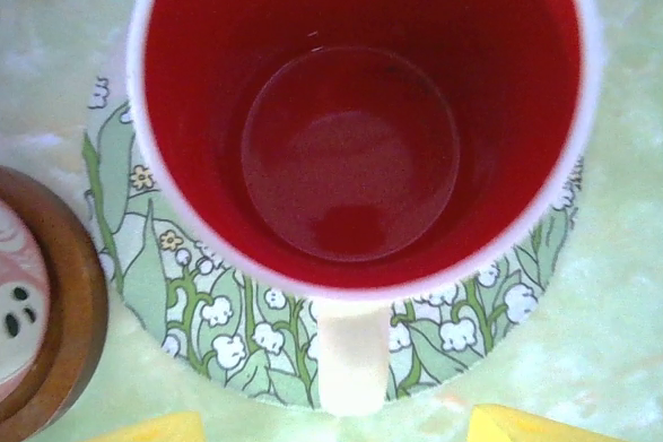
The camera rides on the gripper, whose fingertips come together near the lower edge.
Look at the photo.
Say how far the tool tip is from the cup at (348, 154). Approx. 9.5 centimeters
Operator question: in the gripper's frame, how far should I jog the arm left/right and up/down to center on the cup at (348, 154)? Right 0.5 centimeters / up 4.0 centimeters
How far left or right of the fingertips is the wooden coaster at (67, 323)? Left 9.4 centimeters
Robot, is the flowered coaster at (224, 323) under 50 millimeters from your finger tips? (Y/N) N
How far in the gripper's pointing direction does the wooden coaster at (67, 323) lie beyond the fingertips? Approx. 6.0 centimeters
